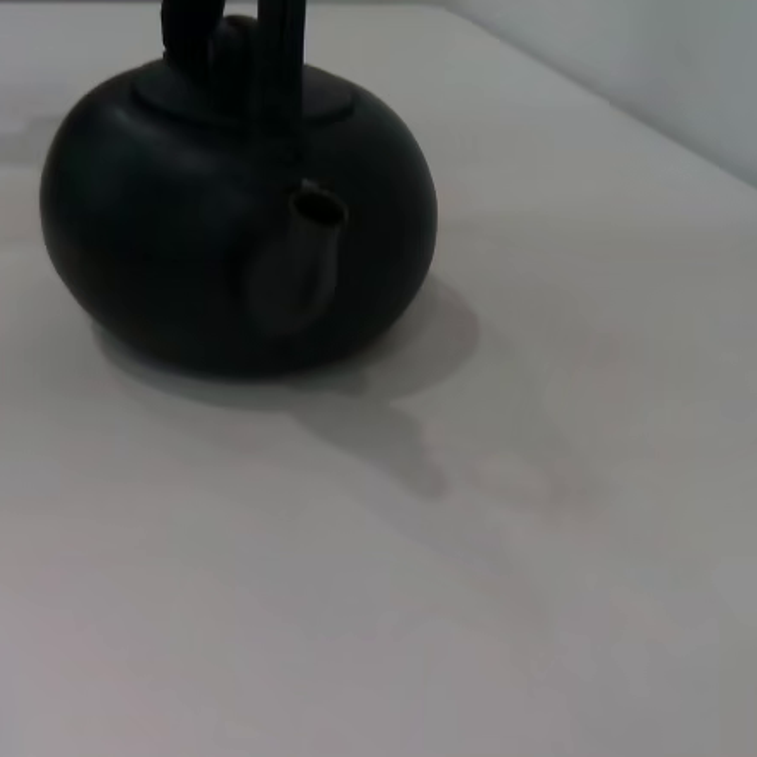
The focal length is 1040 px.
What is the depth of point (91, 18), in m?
0.696
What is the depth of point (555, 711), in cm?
24.6
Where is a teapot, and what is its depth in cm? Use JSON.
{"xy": [234, 225], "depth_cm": 30.4}
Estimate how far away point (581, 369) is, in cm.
37.8
